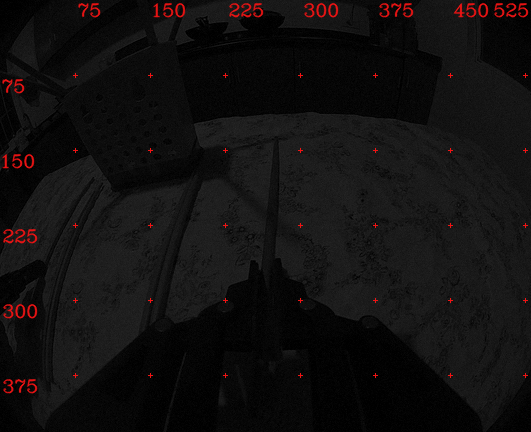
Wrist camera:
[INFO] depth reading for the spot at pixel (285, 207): 16.9 cm
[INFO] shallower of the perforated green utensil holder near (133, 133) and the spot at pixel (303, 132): the perforated green utensil holder near (133, 133)
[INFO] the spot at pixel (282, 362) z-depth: 9.3 cm
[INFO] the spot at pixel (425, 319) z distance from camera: 9.2 cm
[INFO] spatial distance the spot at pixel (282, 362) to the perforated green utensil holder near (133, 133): 22.8 cm
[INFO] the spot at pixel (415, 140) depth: 24.8 cm
